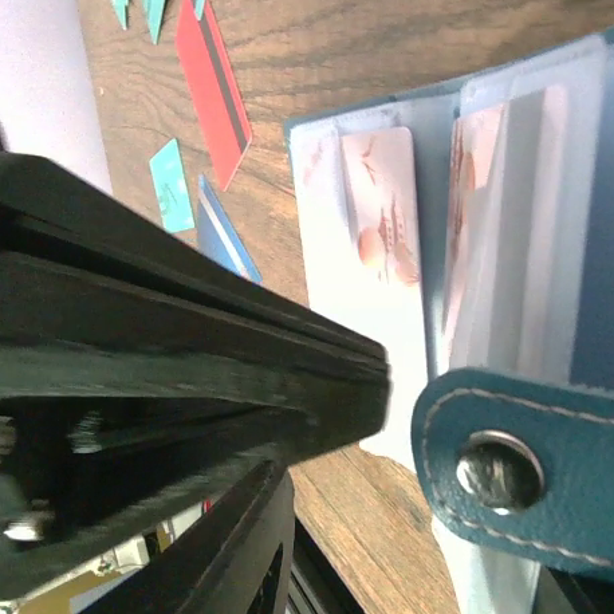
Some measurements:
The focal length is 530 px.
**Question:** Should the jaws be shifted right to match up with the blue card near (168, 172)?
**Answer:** No.

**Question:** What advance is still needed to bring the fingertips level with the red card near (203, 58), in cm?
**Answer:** 19.3 centimeters.

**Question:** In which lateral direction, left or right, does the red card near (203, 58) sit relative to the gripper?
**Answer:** Left.

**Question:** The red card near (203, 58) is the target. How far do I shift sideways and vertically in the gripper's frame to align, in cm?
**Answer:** Left by 8.5 centimeters, up by 7.2 centimeters.

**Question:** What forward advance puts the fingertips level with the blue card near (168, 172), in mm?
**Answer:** 272 millimeters.

